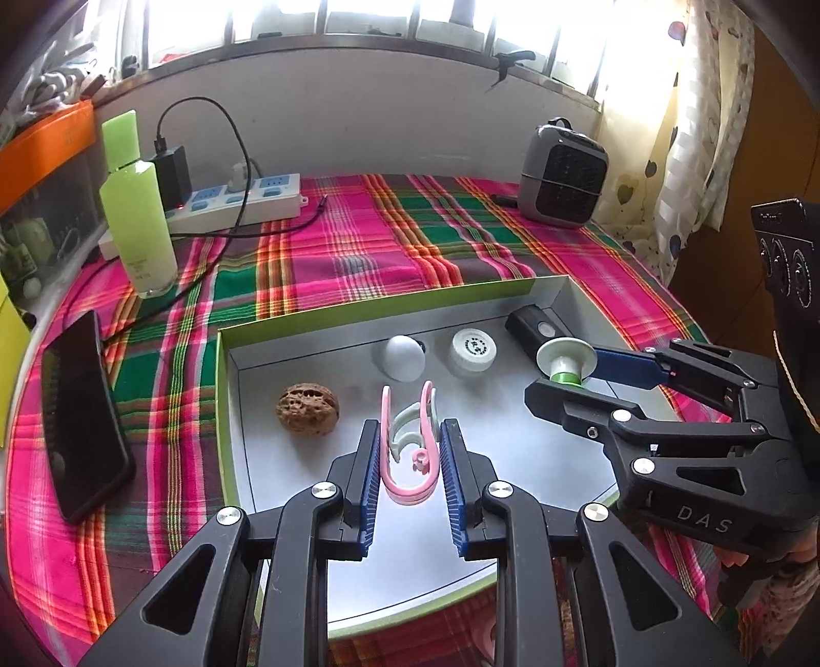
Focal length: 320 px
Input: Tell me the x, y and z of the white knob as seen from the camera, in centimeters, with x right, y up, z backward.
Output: [-0.2, -0.5, -16.4]
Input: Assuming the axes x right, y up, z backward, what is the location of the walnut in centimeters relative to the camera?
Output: [-4.5, -2.8, -13.3]
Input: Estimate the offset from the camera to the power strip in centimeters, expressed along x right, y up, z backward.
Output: [-17.8, 15.0, -26.0]
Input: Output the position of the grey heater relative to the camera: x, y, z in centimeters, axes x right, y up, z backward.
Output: [18.3, 20.7, -31.1]
